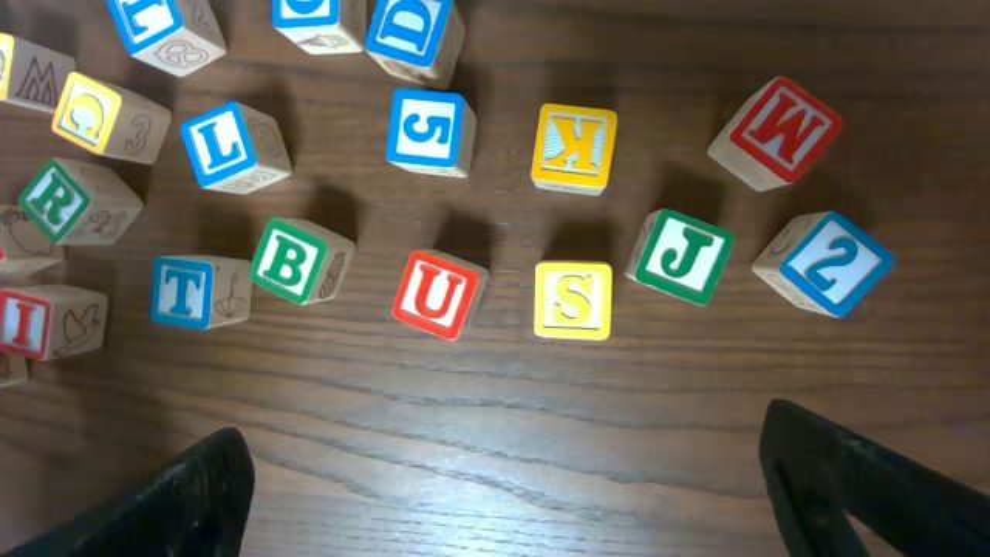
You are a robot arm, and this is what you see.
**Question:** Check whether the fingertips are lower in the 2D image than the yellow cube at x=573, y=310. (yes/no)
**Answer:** Yes.

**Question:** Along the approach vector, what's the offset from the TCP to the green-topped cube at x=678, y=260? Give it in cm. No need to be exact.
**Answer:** 11 cm.

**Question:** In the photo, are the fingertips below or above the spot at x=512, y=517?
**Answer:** In the photo, the fingertips are above the spot at x=512, y=517.

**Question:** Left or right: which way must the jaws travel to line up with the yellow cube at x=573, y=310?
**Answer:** It's right for the yellow cube at x=573, y=310.

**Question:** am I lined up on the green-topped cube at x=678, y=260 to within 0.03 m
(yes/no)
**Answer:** no

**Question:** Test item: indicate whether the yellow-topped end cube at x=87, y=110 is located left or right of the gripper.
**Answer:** The answer is left.

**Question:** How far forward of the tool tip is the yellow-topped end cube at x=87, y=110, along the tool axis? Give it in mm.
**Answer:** About 164 mm.

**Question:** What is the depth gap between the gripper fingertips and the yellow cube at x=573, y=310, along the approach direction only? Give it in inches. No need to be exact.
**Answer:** Around 4 in to go.

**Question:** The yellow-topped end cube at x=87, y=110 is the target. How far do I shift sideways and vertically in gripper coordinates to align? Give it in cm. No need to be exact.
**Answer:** You'd move 18 cm to the left and 5 cm up.

